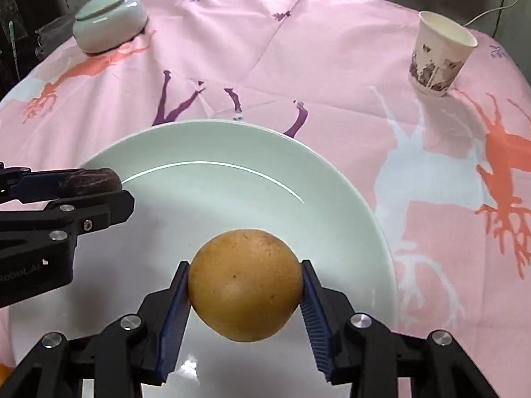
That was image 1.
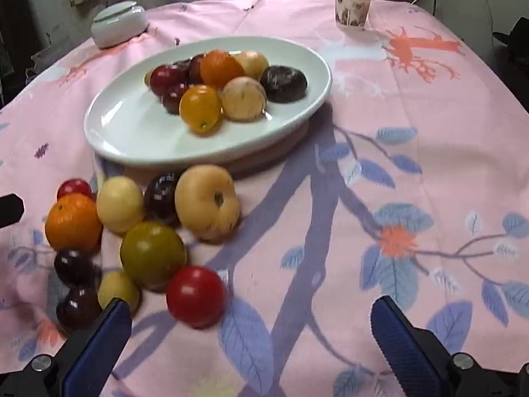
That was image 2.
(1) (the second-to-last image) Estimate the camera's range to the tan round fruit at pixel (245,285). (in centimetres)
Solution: 9.7cm
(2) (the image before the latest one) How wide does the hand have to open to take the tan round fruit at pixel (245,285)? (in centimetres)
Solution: 4.5cm
